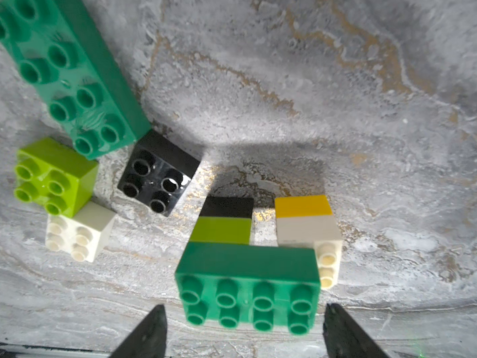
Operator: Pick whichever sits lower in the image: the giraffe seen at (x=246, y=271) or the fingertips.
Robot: the fingertips
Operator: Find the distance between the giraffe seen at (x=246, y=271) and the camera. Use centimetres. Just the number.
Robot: 9.8
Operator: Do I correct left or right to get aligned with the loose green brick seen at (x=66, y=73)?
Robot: left
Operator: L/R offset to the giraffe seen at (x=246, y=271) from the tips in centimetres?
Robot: left: 0.2
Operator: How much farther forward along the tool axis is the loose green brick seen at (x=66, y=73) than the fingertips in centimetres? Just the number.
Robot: 4.6
